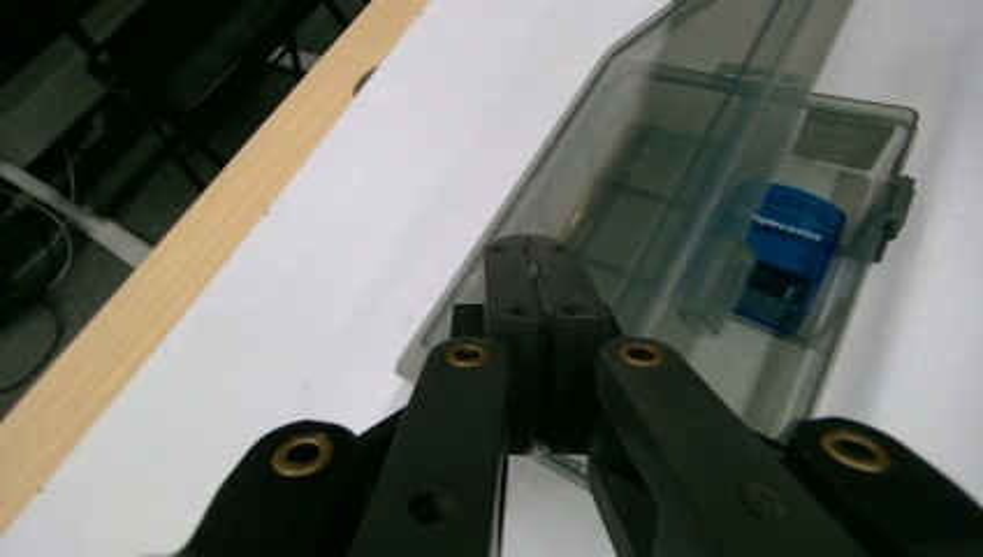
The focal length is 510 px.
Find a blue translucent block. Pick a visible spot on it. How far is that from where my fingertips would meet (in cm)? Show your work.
Where the fingertips would meet: at (536, 287), depth ≈ 11.2 cm
Blue translucent block: at (794, 237), depth ≈ 21.1 cm
Forward = object depth - fingertip depth = 21.1 - 11.2 = 9.9 cm
Right of the fingertips ≈ 11.7 cm
Down from the fingertips ≈ -1.9 cm
Total distance = sqrt(forward^2 + right^2 + down^2) = sqrt(9.9^2 + 11.7^2 + (-1.9)^2) = 15.4 cm
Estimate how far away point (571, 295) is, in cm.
9.1
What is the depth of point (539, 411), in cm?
8.9
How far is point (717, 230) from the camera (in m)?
0.222
